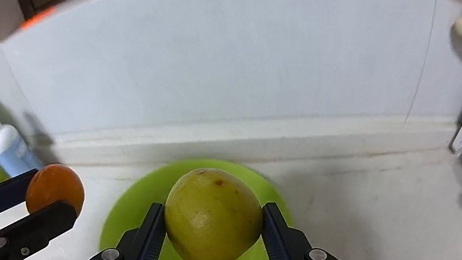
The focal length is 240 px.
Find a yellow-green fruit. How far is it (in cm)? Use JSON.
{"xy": [213, 223], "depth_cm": 9.7}
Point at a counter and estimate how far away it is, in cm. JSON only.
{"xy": [368, 211], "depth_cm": 25.3}
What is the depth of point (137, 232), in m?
0.09
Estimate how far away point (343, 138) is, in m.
0.30
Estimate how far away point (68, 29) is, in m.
0.23
